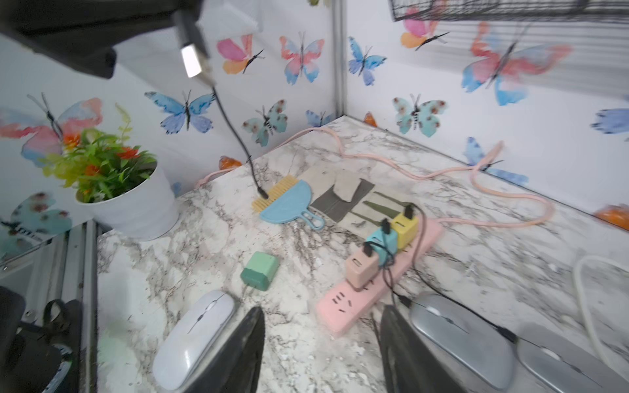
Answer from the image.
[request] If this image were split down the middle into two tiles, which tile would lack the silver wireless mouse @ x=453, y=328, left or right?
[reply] left
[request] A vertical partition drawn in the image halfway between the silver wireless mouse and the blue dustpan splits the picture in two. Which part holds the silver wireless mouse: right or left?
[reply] right
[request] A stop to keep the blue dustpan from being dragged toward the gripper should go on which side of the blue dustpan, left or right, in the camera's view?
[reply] right
